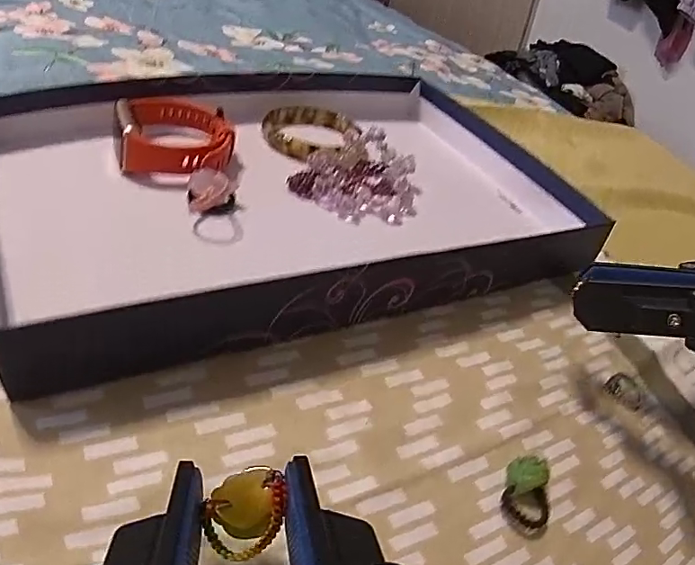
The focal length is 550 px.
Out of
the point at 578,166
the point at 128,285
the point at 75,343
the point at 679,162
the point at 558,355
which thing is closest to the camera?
the point at 75,343

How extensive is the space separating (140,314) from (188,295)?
0.049ft

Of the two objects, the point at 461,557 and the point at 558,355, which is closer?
the point at 461,557

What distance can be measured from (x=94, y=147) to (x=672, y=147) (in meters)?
1.773

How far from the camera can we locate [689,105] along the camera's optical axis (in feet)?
4.715

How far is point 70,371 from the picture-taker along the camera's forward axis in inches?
5.88

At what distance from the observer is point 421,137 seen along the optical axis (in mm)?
377

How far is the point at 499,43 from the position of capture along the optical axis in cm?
207.0

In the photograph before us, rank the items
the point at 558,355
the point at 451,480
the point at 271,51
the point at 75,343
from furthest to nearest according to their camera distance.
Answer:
1. the point at 271,51
2. the point at 558,355
3. the point at 451,480
4. the point at 75,343

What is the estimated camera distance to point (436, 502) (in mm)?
160

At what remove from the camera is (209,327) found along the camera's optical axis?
0.170 m

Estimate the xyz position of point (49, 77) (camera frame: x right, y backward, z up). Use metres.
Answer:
(-0.275, -0.450, 0.205)

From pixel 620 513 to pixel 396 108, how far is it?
304 millimetres

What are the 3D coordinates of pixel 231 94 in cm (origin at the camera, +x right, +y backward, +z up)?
(-6.6, -31.8, 11.5)

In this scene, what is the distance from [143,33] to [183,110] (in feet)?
1.782

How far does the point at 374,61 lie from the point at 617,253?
602 mm

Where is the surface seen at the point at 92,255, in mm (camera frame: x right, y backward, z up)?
(-101, -205, 12)

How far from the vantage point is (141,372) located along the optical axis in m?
0.166

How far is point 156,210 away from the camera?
23.8 cm

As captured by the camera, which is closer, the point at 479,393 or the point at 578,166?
the point at 479,393

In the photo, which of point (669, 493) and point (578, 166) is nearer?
point (669, 493)

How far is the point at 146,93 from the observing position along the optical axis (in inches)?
11.41
